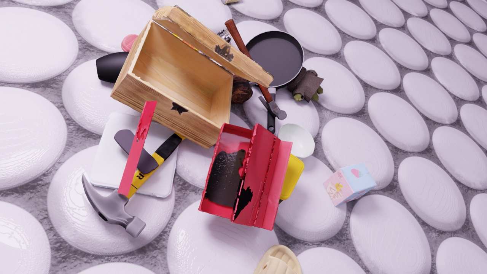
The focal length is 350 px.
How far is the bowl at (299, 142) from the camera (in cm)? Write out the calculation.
Edges: (284, 124), (309, 155)
Physical size across the line of sight ≈ 11.7 cm
Size in the image = √((309 − 284)² + (155 − 124)²) = 40 px
Depth = focal length × physical size ÷ size in the image = 350 × 11.7 ÷ 40 = 102.4 cm
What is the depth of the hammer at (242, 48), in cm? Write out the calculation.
Edges: (225, 22), (280, 120)
Physical size across the line of sight ≈ 31.2 cm
Size in the image = √((280 − 225)² + (120 − 22)²) = 112 px
Depth = focal length × physical size ÷ size in the image = 350 × 31.2 ÷ 112 = 97.5 cm
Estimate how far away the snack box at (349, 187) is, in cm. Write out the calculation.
Edges: (328, 194), (369, 172)
Physical size across the line of sight ≈ 13.1 cm
Size in the image = √((369 − 328)² + (194 − 172)²) = 47 px
Depth = focal length × physical size ÷ size in the image = 350 × 13.1 ÷ 47 = 97.6 cm
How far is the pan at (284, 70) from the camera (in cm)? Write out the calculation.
Edges: (250, 40), (274, 133)
Physical size across the line of sight ≈ 30.4 cm
Size in the image = √((274 − 250)² + (133 − 40)²) = 96 px
Depth = focal length × physical size ÷ size in the image = 350 × 30.4 ÷ 96 = 110.8 cm
